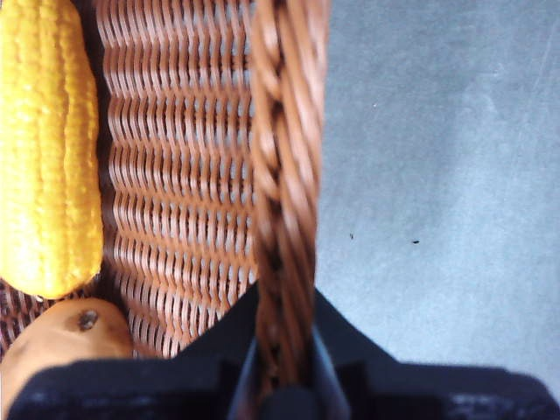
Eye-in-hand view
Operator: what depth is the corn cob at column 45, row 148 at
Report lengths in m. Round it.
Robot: It's 0.19 meters away.
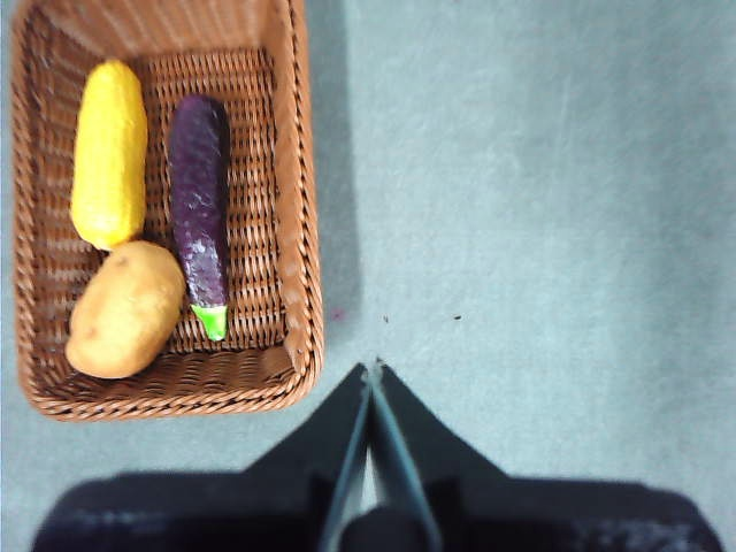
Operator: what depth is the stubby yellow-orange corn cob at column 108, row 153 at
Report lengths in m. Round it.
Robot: It's 0.34 meters away.
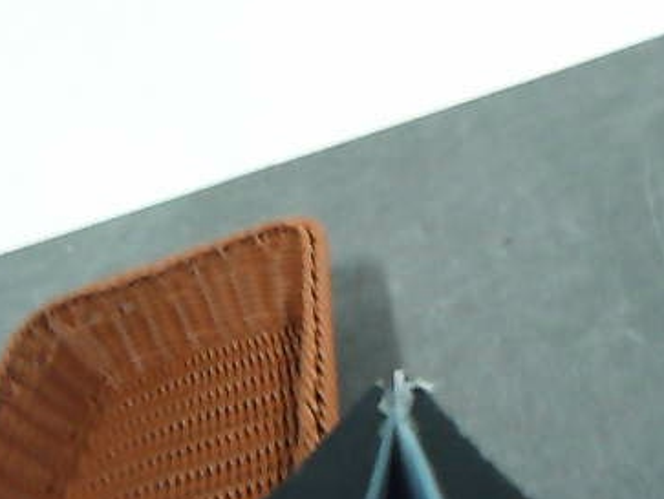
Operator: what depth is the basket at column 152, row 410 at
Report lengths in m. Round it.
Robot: It's 0.48 meters away.
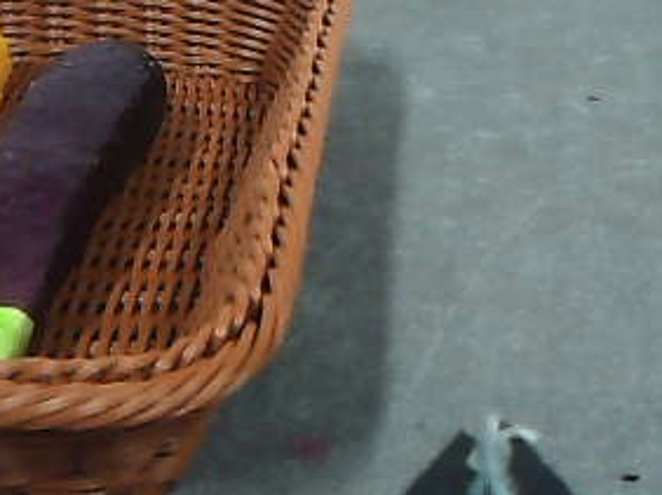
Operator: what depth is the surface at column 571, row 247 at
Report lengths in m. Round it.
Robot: It's 0.37 meters away.
